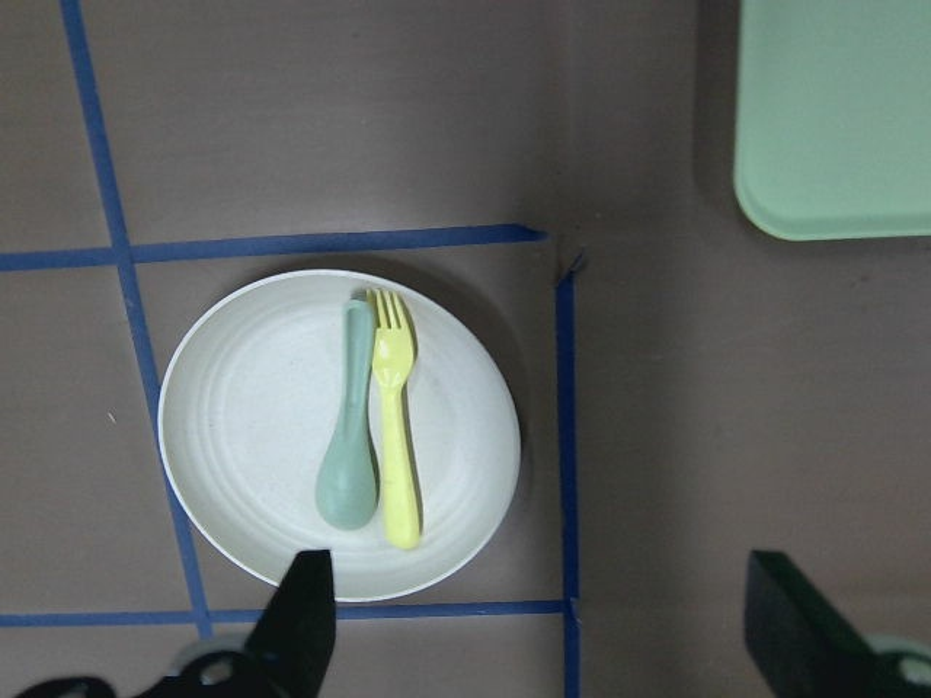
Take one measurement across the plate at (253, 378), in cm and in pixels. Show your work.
True span ≈ 20.3 cm
Opposite edges: (162, 391), (517, 476)
Apparent span = sqrt((517 - 162)^2 + (476 - 391)^2) = 365 px
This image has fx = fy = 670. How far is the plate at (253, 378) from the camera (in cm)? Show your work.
Depth = focal length * true span / apparent span = 670 * 20.3 / 365 = 37.3 cm
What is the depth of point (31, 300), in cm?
37.5
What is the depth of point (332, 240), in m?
0.363
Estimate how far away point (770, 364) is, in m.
0.376
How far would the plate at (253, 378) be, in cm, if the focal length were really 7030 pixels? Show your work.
Depth = focal length * true span / apparent span = 7030 * 20.3 / 365 = 391.0 cm
